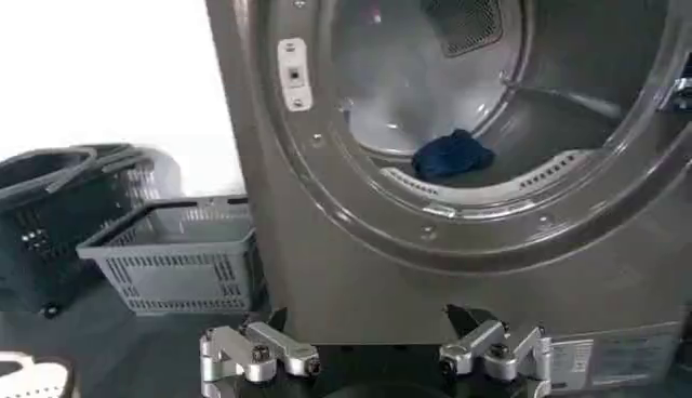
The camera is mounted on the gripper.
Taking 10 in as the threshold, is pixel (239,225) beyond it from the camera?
Yes.
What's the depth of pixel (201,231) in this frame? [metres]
0.640 m.
